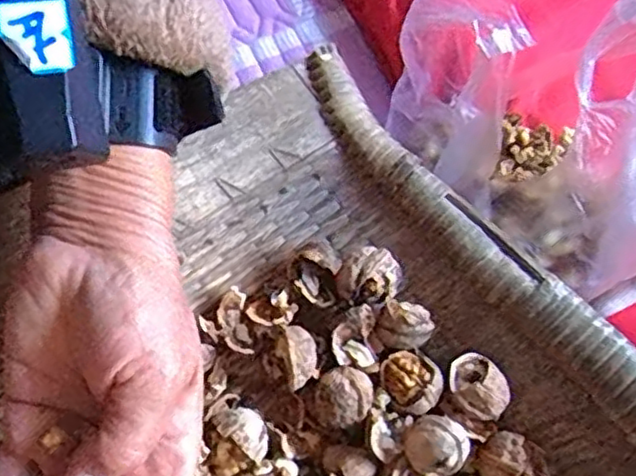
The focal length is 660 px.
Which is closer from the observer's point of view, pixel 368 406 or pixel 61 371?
pixel 61 371

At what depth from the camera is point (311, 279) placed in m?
0.348

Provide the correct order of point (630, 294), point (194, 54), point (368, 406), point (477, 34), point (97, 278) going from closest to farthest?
point (97, 278), point (194, 54), point (477, 34), point (368, 406), point (630, 294)

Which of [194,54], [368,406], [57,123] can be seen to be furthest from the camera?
[368,406]

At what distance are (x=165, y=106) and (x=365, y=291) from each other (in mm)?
137

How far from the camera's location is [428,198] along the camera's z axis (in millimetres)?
362

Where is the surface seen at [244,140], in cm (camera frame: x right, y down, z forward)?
(-4.0, -5.3, 36.1)

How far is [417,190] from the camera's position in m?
0.363

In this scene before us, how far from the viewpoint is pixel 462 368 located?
34.9 cm

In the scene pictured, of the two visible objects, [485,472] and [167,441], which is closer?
[167,441]

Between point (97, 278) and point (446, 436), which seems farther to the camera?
point (446, 436)

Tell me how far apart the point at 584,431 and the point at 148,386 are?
9.26 inches

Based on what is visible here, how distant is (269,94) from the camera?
376mm

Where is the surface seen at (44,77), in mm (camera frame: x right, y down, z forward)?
(-89, -53, 217)

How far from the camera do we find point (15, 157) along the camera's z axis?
303 mm

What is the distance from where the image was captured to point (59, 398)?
0.822ft

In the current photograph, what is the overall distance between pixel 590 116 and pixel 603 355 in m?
0.119

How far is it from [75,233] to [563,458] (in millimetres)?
277

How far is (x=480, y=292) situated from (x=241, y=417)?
0.460 ft

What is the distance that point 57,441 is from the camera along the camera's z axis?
0.782ft

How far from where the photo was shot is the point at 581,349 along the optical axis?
1.102 ft

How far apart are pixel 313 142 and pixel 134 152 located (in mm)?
131

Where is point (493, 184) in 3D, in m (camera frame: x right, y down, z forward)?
(0.114, -0.035, 0.433)
